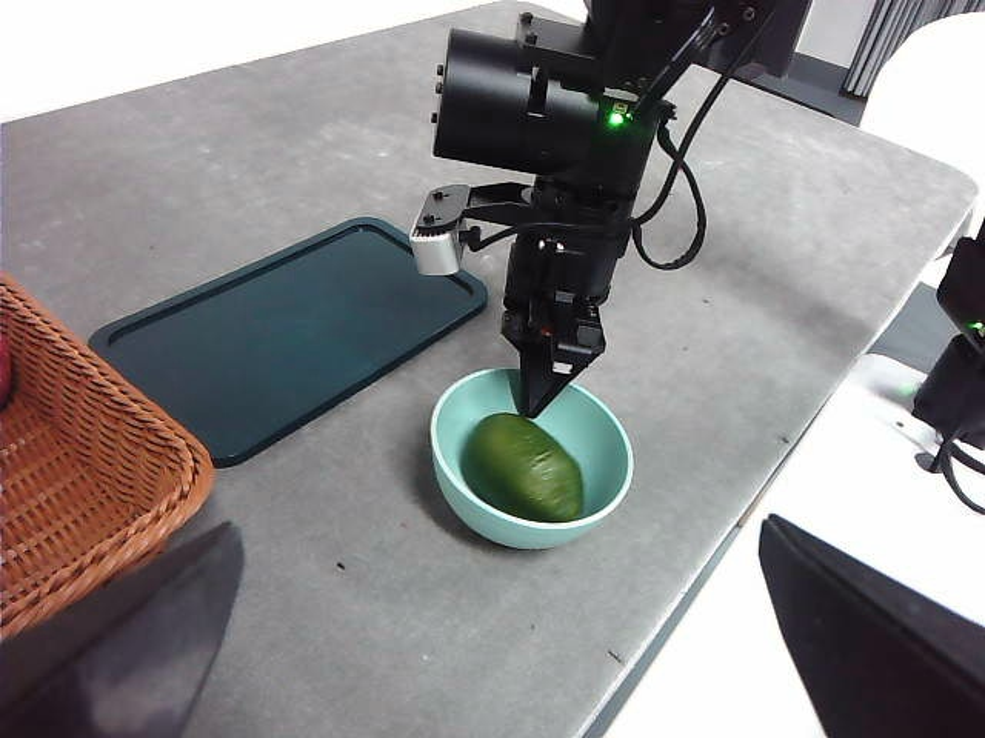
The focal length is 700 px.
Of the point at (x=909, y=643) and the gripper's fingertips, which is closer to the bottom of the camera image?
The point at (x=909, y=643) is closer to the bottom edge than the gripper's fingertips.
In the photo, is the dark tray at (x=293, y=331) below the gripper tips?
No.
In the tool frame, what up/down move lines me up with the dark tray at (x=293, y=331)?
In the gripper's own frame, the vertical correction needed to align with the dark tray at (x=293, y=331) is 8.7 cm down.
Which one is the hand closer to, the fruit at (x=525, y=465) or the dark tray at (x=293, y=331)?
Of the dark tray at (x=293, y=331) and the fruit at (x=525, y=465), the fingertips are closer to the fruit.
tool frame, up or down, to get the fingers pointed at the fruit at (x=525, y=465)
To aim directly at the fruit at (x=525, y=465), the end effector must shift, in its own frame, down.
